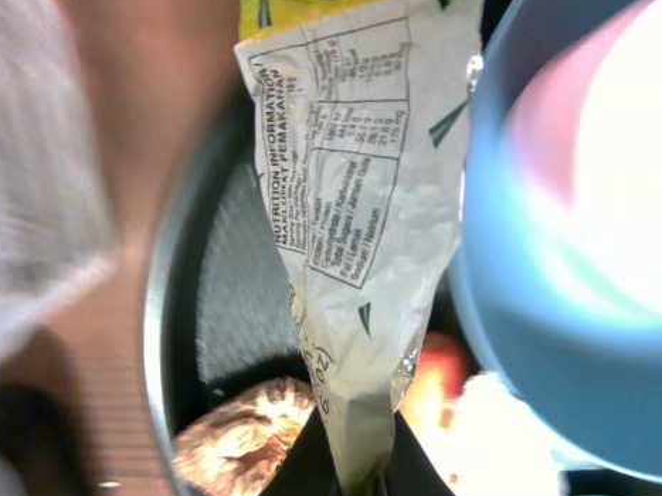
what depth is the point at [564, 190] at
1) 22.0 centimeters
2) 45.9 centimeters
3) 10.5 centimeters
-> 3
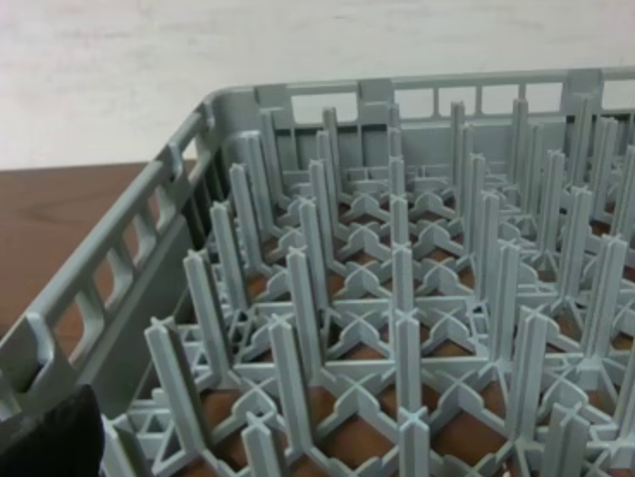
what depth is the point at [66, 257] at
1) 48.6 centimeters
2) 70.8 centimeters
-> 1
